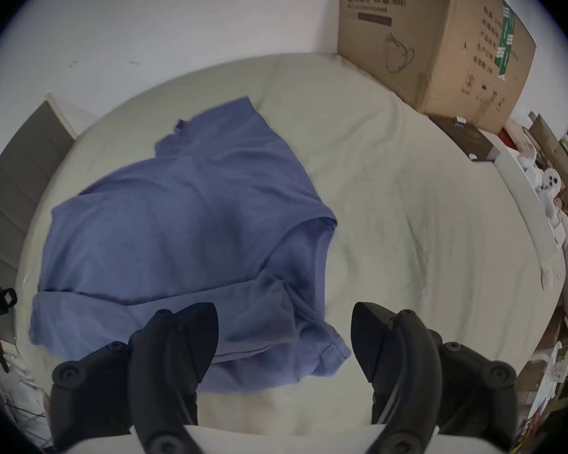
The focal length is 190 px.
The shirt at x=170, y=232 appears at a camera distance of 203 mm.
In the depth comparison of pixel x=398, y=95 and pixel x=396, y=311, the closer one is pixel x=396, y=311.
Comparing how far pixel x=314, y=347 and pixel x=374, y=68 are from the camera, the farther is pixel x=374, y=68.
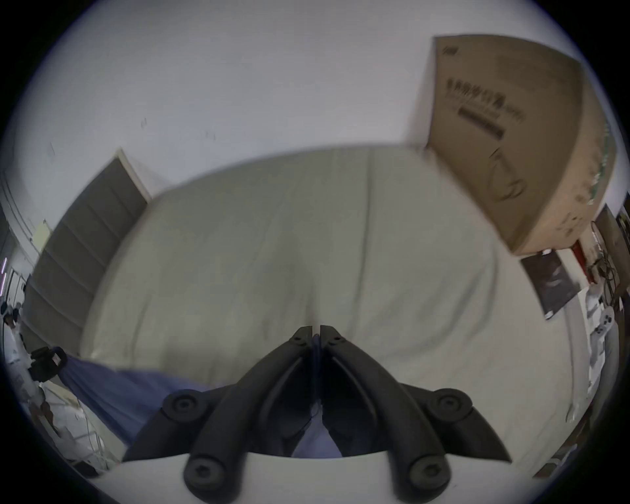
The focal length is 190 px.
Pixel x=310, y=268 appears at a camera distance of 337 mm.
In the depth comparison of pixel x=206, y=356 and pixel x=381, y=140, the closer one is pixel x=206, y=356.
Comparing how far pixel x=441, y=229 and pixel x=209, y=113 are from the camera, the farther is pixel x=209, y=113.
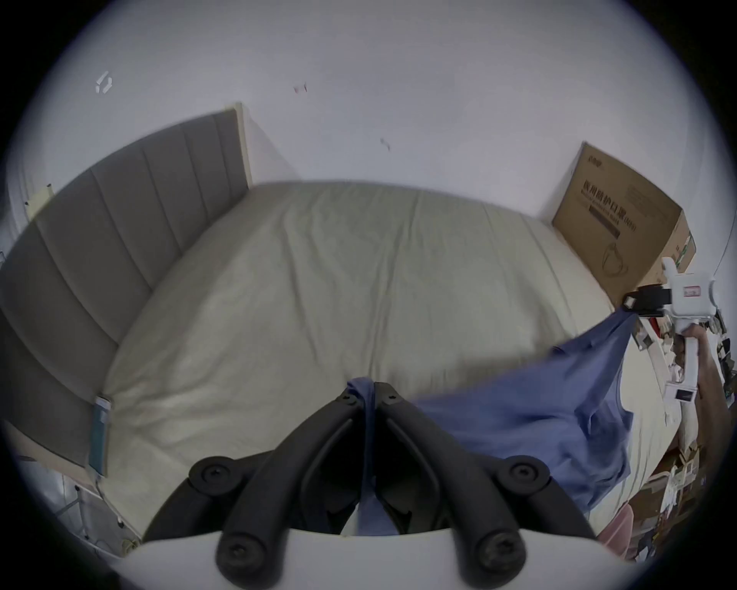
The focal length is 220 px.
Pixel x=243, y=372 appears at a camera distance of 283 mm.
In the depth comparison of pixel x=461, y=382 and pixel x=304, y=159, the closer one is pixel x=461, y=382.
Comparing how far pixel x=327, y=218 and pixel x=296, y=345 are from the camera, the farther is pixel x=327, y=218.
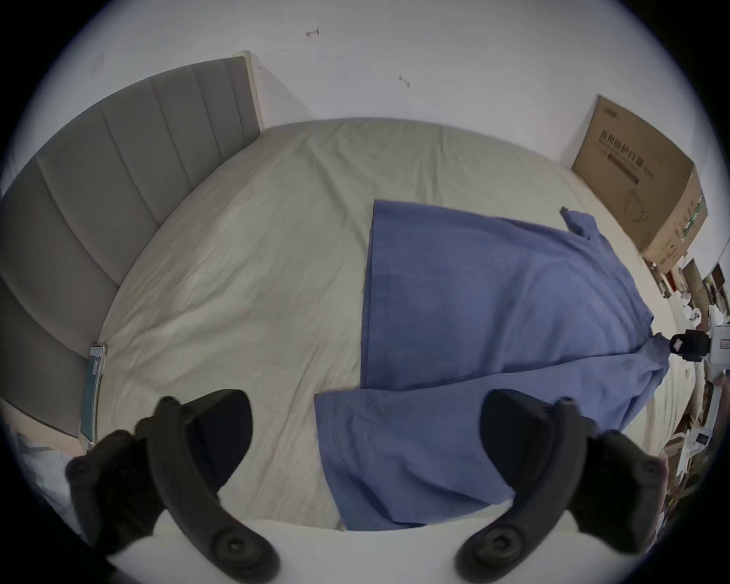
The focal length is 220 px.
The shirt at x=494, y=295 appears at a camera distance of 218 mm.
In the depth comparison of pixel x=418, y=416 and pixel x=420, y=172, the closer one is pixel x=418, y=416.
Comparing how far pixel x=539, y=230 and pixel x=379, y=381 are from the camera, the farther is pixel x=539, y=230.
